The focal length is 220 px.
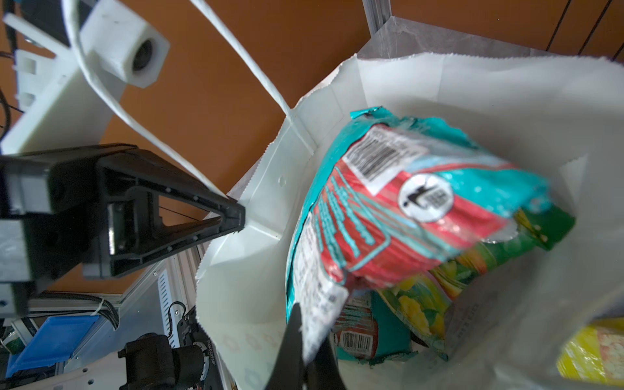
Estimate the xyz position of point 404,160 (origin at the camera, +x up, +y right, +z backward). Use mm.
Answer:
(8, 31, -68)

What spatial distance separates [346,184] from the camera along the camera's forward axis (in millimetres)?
80

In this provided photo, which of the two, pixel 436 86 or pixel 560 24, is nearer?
pixel 436 86

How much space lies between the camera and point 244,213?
157 mm

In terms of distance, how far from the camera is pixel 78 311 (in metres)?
0.559

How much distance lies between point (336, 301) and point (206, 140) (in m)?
0.521

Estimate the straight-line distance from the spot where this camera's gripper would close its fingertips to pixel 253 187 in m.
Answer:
0.092

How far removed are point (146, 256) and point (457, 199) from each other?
0.165m

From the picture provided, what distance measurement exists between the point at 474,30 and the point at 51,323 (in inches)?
45.06

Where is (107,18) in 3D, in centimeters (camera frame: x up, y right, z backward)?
(7.8, -9.6, -10.7)

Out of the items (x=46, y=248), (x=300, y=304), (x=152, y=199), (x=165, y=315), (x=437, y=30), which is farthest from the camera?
(x=165, y=315)

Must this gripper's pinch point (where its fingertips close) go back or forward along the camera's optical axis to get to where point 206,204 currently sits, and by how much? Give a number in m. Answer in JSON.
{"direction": "forward", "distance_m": 0.052}

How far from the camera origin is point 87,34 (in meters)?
0.106

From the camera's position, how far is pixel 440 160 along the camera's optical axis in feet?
0.200

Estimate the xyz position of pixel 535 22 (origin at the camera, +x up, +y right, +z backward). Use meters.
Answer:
(0.237, 0.352, -0.334)

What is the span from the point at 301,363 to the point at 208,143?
0.526 m

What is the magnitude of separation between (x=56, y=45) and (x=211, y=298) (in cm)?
15.2

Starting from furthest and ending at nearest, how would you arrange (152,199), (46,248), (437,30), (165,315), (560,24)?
(165,315), (437,30), (560,24), (152,199), (46,248)

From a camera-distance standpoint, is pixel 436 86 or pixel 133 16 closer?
pixel 133 16

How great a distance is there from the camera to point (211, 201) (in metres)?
0.146

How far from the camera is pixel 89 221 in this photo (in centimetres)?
12.3

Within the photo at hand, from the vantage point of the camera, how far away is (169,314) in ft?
1.688

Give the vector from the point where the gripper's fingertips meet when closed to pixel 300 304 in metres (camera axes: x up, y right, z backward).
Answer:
(0.011, -0.001, 0.014)

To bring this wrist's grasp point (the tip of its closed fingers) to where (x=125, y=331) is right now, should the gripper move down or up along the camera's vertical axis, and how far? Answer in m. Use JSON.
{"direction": "down", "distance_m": 0.299}

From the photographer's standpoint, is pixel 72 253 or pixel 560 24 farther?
pixel 560 24

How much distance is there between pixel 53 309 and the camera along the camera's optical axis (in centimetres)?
52.3

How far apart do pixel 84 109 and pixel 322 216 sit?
5.55 inches
